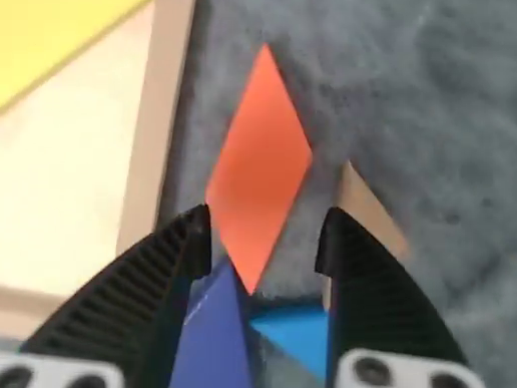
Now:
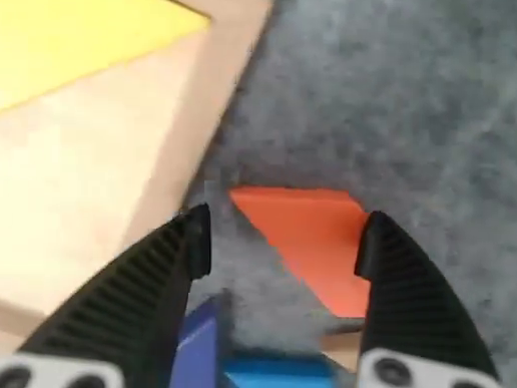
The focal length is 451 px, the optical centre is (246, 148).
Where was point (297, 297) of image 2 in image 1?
[302, 236]
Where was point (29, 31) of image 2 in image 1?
[9, 31]
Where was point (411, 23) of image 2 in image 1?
out of view
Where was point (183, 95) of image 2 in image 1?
[148, 61]
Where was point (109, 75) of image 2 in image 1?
[84, 59]
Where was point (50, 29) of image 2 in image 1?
[25, 25]
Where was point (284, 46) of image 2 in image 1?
out of view
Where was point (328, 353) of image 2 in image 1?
hidden
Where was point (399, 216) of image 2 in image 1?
[374, 132]
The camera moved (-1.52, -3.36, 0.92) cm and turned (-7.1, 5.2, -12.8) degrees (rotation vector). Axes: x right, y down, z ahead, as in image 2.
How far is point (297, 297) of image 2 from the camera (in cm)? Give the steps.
Same point in image 1: (302, 236)
Lens distortion: small
Corrected for the turn = (302, 236) rotated by (7.1, -5.2, 12.8) degrees = (246, 185)
Shift in y = 185 - 297 = -112 px
Pixels from centre = 185 - 148 = 37 px
Depth = (focal length * move down - pixels from centre * move ahead) / shift = (451 * (-3.36) - 37 * 0.92) / (-112) = (-1515.36 - 34.04) / (-112) = -1549.4 / (-112) = 13.8 cm
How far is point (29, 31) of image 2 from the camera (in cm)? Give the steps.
Same point in image 1: (9, 31)
Lens distortion: small
Corrected for the turn = (9, 31) rotated by (7.1, -5.2, 12.8) degrees = (-17, -99)
Shift in y = -99 - 31 = -130 px
Pixels from centre = -99 - 148 = -247 px
Depth = (focal length * move down - pixels from centre * move ahead) / shift = (451 * (-3.36) - (-247) * 0.92) / (-130) = (-1515.36 - (-227.24)) / (-130) = -1288.12 / (-130) = 9.9 cm
